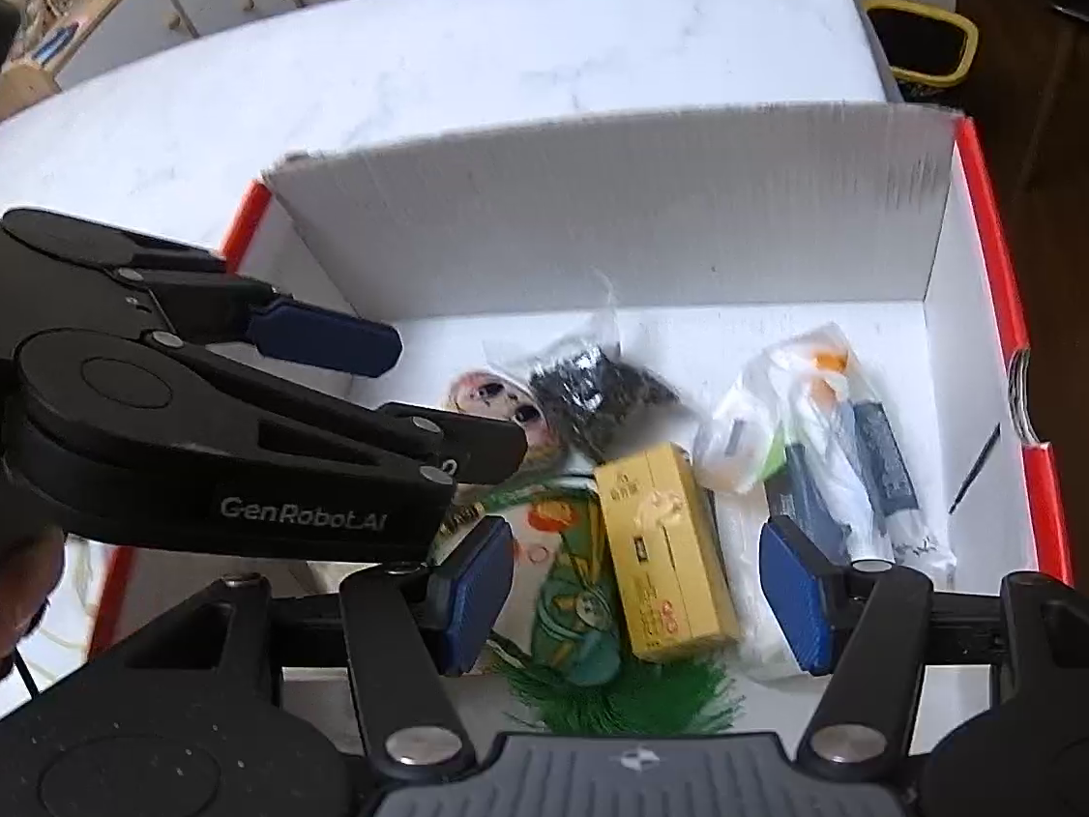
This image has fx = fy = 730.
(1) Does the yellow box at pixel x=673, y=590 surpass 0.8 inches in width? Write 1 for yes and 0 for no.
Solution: 1
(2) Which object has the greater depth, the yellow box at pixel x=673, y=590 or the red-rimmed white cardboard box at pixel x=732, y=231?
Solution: the red-rimmed white cardboard box
